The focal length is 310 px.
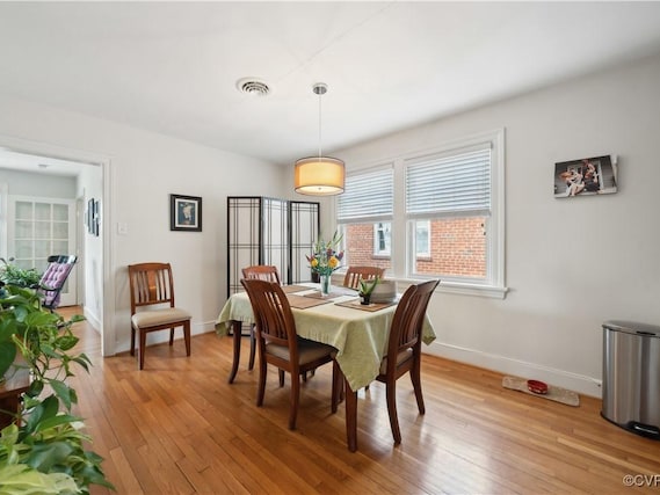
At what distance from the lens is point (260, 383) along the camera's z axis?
7.26ft

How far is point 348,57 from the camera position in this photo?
2.11m

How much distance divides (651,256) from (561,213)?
1.95 feet

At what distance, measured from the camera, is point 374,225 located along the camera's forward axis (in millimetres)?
3898

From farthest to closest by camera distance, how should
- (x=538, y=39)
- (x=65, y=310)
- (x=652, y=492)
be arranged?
(x=65, y=310)
(x=538, y=39)
(x=652, y=492)

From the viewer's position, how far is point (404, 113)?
9.89 feet

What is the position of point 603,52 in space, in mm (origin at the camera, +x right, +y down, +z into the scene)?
(1840, -1312, 2103)

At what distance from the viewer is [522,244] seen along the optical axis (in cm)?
271

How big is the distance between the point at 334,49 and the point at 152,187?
2.62m

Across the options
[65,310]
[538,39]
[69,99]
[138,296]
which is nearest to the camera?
[538,39]

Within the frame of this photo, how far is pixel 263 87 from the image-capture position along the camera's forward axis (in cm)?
248

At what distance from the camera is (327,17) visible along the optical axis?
1.75 metres

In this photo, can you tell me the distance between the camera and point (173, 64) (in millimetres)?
2169

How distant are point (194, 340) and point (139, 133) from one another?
2453mm

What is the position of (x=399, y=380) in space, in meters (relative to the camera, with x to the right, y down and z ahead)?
(0.60, 1.15, 2.67)

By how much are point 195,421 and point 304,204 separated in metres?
3.04

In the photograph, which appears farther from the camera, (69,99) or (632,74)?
(69,99)

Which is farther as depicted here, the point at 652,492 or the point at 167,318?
the point at 167,318

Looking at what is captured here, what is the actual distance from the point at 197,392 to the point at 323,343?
1185 millimetres

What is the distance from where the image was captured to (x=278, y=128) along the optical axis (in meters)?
3.38

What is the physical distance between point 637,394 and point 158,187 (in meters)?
4.53

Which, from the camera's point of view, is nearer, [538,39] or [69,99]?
[538,39]

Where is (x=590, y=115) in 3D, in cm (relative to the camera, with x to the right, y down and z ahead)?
(198, -101, 237)
